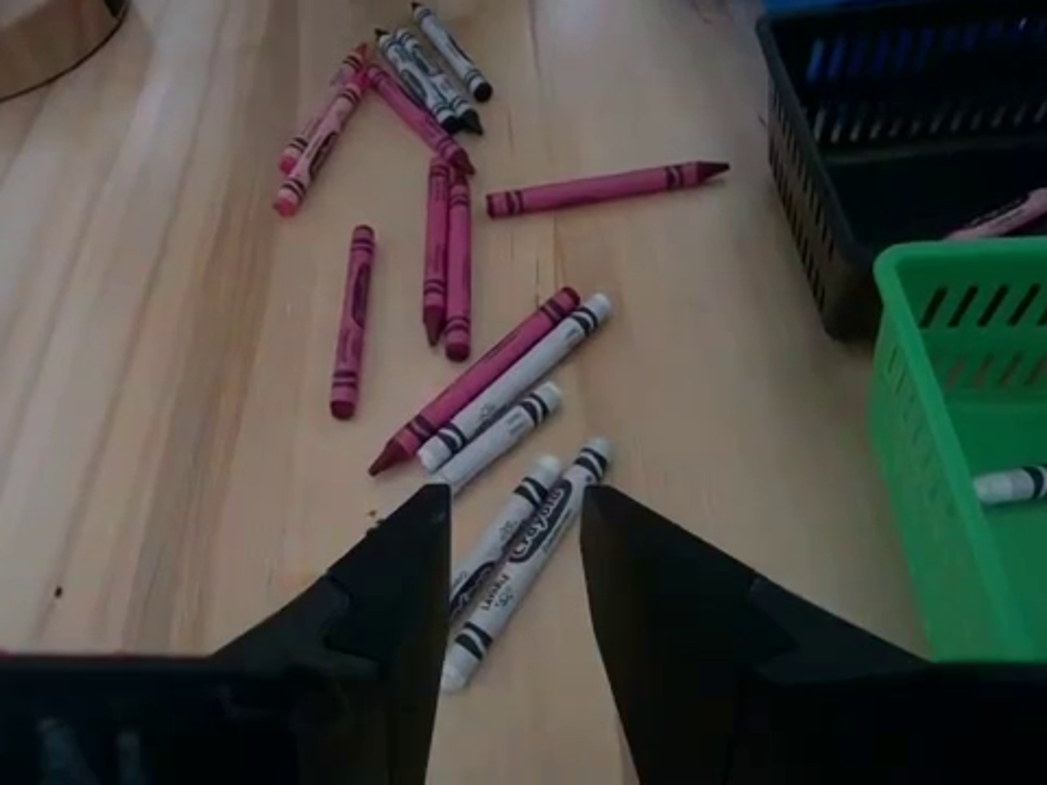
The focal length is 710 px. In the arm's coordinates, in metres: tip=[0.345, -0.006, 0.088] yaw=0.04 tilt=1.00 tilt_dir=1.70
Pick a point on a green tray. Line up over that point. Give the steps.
Green tray: at (1013, 347)
Going straight down, the gripper lands at: (549, 682)
Offset right in the image: about 0.131 m
Offset up in the image: about 0.072 m
Image right, in the arm's axes = (cos(yaw), sin(yaw)) = (cos(0.04), sin(0.04)) = (0.999, 0.040)
Image up, in the arm's axes = (-sin(yaw), cos(yaw)) = (-0.040, 0.999)
Move = offset right * image right + offset up * image up = 0.131 * (0.999, 0.040) + 0.072 * (-0.040, 0.999) = (0.128, 0.077) m
New position = tip + move = (0.345, -0.006) + (0.128, 0.077) = (0.473, 0.071) m
Distance to move = sqrt(0.128^2 + 0.077^2) = 0.149 m
Lined up already (within 0.02 m)? 0.149 >= 0.02, so no
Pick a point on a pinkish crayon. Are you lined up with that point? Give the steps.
Pinkish crayon: at (683, 175)
Going straight down, the gripper lands at: (549, 682)
Offset right in the image: about 0.065 m
Offset up in the image: about 0.176 m
Image right, in the arm's axes = (cos(yaw), sin(yaw)) = (cos(0.04), sin(0.04)) = (0.999, 0.040)
Image up, in the arm's axes = (-sin(yaw), cos(yaw)) = (-0.040, 0.999)
Move = offset right * image right + offset up * image up = 0.065 * (0.999, 0.040) + 0.176 * (-0.040, 0.999) = (0.058, 0.178) m
New position = tip + move = (0.345, -0.006) + (0.058, 0.178) = (0.403, 0.172) m
Distance to move = sqrt(0.058^2 + 0.178^2) = 0.187 m
Lined up (within 0.02 m)? 0.187 >= 0.02, so no
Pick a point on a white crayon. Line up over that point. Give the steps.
White crayon: at (587, 317)
Going straight down, the gripper lands at: (549, 682)
Offset right in the image: about 0.022 m
Offset up in the image: about 0.111 m
Image right, in the arm's axes = (cos(yaw), sin(yaw)) = (cos(0.04), sin(0.04)) = (0.999, 0.040)
Image up, in the arm's axes = (-sin(yaw), cos(yaw)) = (-0.040, 0.999)
Move = offset right * image right + offset up * image up = 0.022 * (0.999, 0.040) + 0.111 * (-0.040, 0.999) = (0.018, 0.112) m
New position = tip + move = (0.345, -0.006) + (0.018, 0.112) = (0.363, 0.106) m
Distance to move = sqrt(0.018^2 + 0.112^2) = 0.113 m
Lined up already (within 0.02 m)? 0.113 >= 0.02, so no
